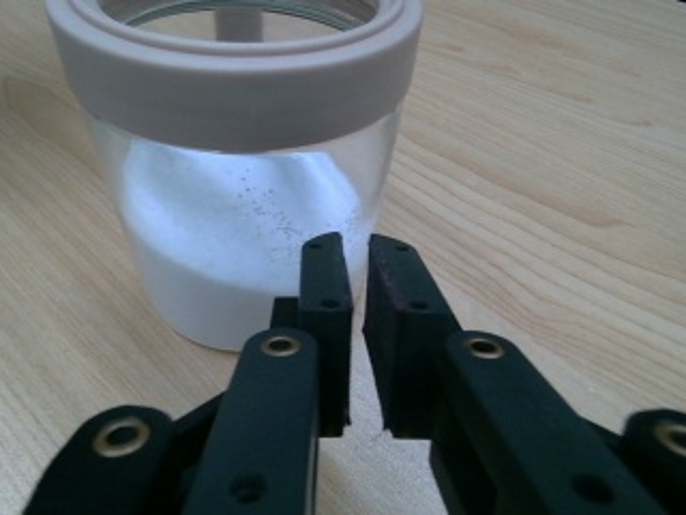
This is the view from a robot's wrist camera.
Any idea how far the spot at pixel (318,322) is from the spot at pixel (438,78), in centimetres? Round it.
24 centimetres

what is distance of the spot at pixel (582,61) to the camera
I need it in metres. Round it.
0.31 metres

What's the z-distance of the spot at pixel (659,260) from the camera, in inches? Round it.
7 inches

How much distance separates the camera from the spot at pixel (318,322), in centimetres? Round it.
8 centimetres

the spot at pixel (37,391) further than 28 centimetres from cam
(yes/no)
no

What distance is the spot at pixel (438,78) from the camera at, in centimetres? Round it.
27 centimetres

